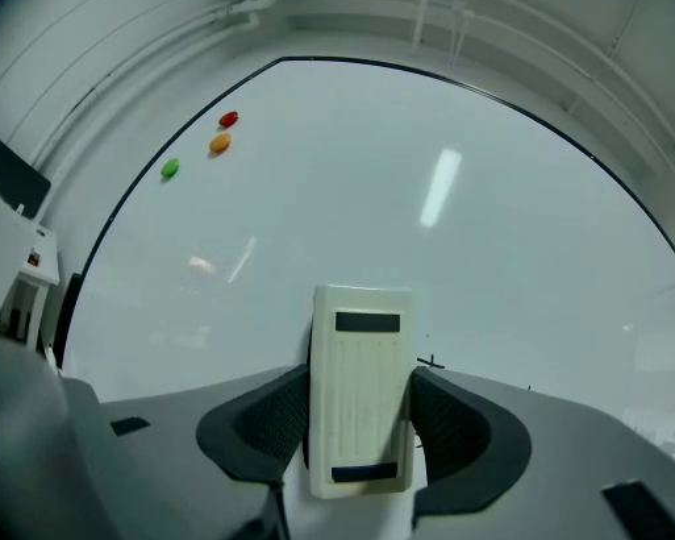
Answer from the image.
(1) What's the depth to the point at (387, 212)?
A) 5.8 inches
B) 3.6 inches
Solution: A) 5.8 inches
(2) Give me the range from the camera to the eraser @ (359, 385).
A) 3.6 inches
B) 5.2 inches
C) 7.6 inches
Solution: A) 3.6 inches
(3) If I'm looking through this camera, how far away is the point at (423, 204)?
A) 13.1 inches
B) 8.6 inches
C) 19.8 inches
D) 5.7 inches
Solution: D) 5.7 inches
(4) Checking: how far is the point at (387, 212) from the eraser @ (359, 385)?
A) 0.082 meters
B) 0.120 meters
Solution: B) 0.120 meters
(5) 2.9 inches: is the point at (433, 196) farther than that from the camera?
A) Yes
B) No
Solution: A) Yes
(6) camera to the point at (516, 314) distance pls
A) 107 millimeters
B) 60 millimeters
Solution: A) 107 millimeters
